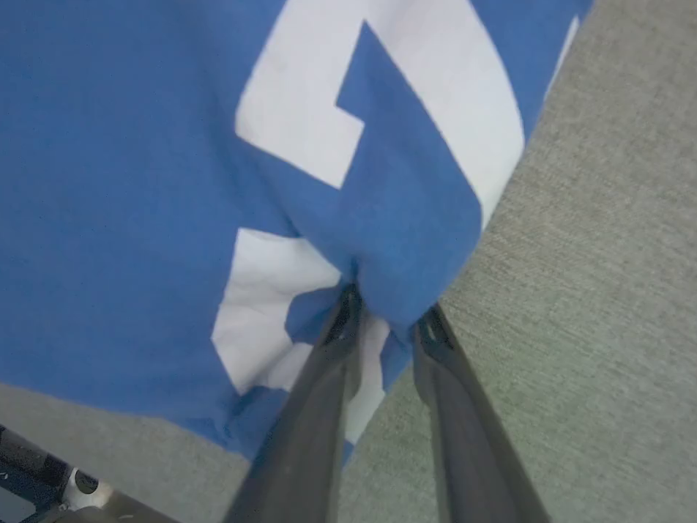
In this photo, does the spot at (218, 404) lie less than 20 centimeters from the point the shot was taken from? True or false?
True
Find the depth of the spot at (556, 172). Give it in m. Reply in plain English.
Seen from the camera, the spot at (556, 172) lies at a depth of 0.086 meters.
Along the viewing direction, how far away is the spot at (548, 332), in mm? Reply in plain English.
The spot at (548, 332) appears at a camera distance of 90 millimeters.
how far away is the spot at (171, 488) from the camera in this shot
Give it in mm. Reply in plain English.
The camera sees the spot at (171, 488) at a depth of 121 millimeters.
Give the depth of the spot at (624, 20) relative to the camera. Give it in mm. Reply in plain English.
The spot at (624, 20) has a depth from the camera of 81 millimeters.
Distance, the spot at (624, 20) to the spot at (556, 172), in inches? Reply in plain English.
Taking depth into account, the spot at (624, 20) and the spot at (556, 172) are 1.6 inches apart.
